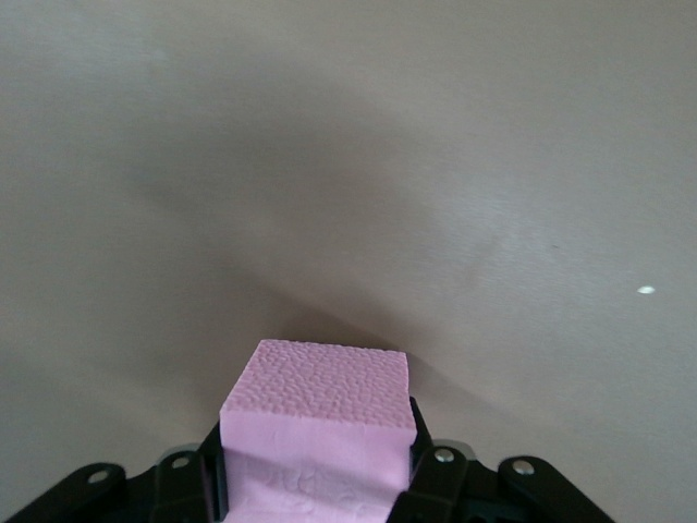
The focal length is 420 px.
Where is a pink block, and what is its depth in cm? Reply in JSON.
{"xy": [318, 429], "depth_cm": 12.2}
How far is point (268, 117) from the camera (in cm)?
16.3
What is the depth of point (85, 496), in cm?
9.8
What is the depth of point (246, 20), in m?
0.16
